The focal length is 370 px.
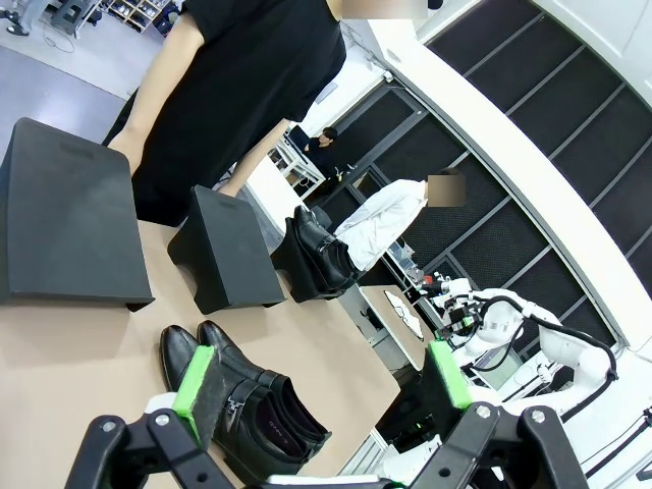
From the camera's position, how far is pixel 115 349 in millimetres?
419

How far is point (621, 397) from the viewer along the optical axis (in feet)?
8.18

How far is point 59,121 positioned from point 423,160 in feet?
12.95

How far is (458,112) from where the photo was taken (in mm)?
4054

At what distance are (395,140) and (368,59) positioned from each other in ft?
3.93

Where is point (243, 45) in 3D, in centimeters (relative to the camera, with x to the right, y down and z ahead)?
(-16.0, -40.1, 63.6)

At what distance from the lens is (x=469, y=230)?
13.495ft

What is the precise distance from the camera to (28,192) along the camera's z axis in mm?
328

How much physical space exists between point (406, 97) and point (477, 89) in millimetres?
969

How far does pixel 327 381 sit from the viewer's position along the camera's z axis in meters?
0.82

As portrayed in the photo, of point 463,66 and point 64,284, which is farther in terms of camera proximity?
point 463,66

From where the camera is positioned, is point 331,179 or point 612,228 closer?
point 612,228

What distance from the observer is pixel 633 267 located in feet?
9.62

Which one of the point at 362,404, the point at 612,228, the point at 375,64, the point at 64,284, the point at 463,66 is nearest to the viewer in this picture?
the point at 64,284

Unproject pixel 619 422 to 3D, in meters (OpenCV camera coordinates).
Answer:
(2.654, 1.554, 2.292)

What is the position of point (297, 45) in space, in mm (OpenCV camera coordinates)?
(-58, -427, 690)

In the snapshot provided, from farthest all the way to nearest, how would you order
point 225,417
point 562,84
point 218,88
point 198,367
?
point 562,84, point 218,88, point 225,417, point 198,367

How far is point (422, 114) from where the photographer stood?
442.4 cm

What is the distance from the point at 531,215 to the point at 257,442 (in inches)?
163.39

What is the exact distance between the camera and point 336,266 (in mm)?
1020

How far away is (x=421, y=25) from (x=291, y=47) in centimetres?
453.0

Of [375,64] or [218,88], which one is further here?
[375,64]

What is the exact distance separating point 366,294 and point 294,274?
1.14m
